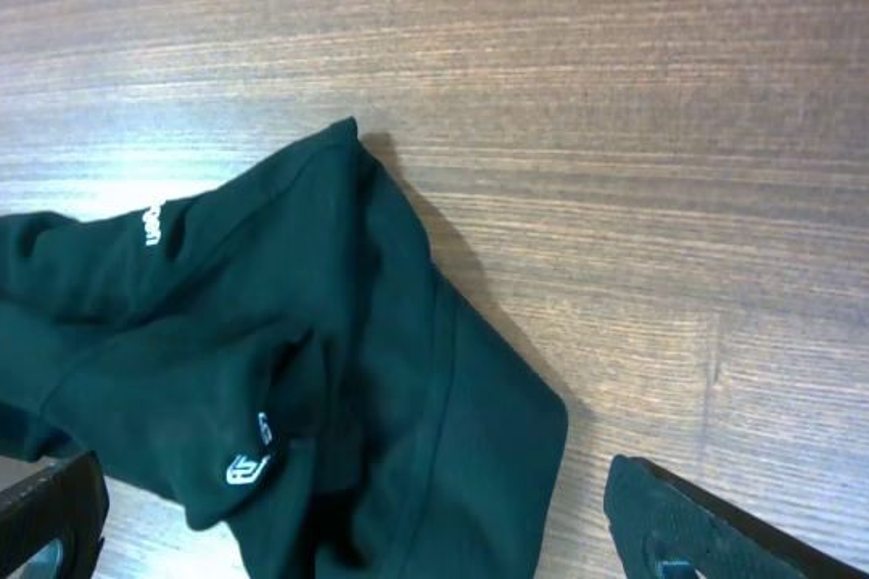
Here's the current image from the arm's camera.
For alignment with the black garment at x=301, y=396, would you move the gripper left or right?

left

How far is it, along the gripper's heading, from the fingertips to the black garment? (in centimeters)

12.1 centimetres

